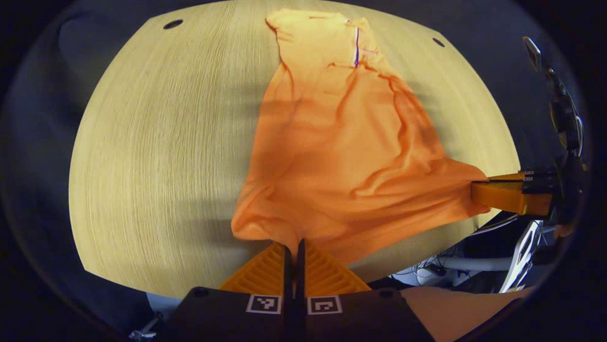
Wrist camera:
[request] Camera-wise, the spot at pixel (231, 30) or the shirt located at (343, 144), which is closer?
A. the shirt located at (343, 144)
B. the spot at pixel (231, 30)
[reply] A
[request] Camera-wise, the spot at pixel (253, 268) or the spot at pixel (339, 225), which is closer?
A. the spot at pixel (253, 268)
B. the spot at pixel (339, 225)
[reply] A
[request] Camera-wise, the spot at pixel (164, 58) or the spot at pixel (164, 197), which is closer?
A. the spot at pixel (164, 58)
B. the spot at pixel (164, 197)
[reply] B
[request] the depth at the spot at pixel (217, 57)?
A. 0.056 m
B. 0.117 m
C. 0.244 m
[reply] C
[request] Estimate the real-world distance between the spot at pixel (164, 58) and the shirt located at (343, 144).
A. 0.208 m
B. 0.356 m
[reply] B
[request] Along the viewing direction, how far away is the spot at pixel (190, 67)?
A. 0.235 m
B. 0.059 m
C. 0.030 m
D. 0.118 m
[reply] A
